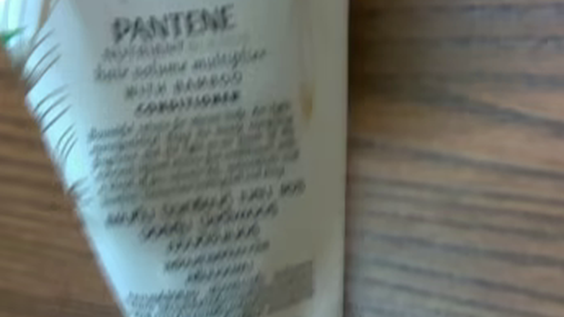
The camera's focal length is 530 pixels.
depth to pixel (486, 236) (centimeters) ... 12.6
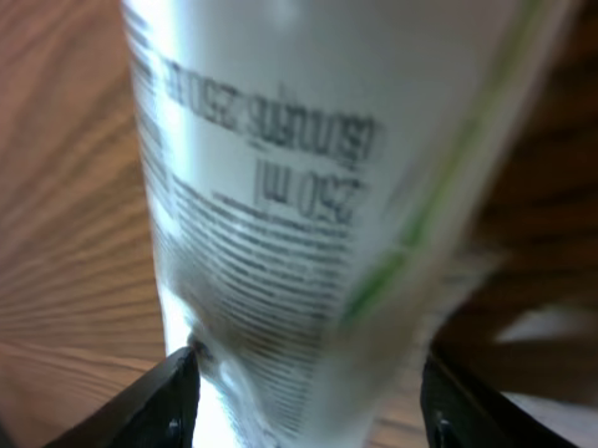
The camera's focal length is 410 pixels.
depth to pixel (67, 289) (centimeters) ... 17.9
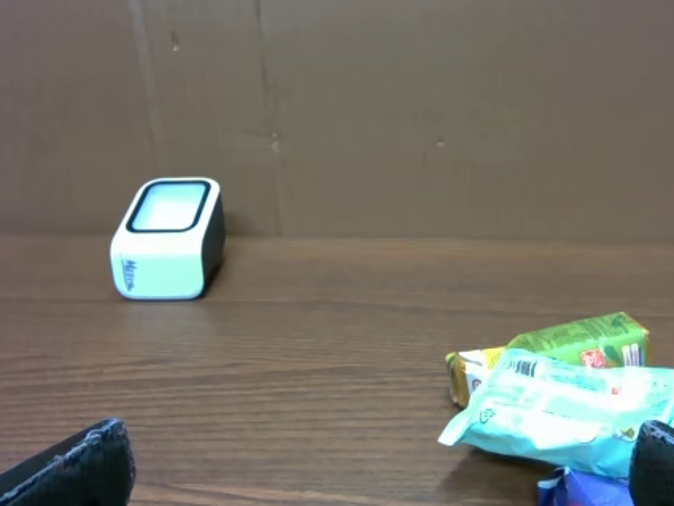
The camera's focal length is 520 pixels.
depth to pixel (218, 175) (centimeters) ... 64.3
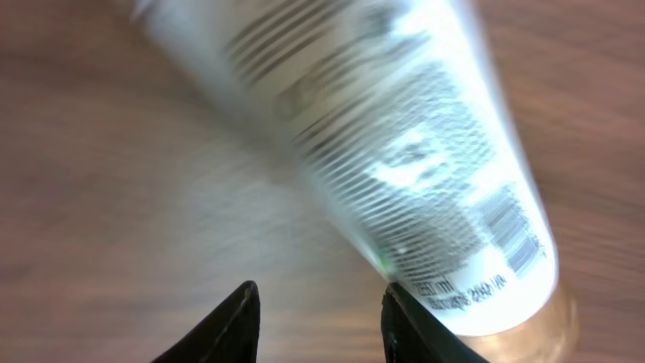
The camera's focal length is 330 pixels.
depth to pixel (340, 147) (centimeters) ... 10.8
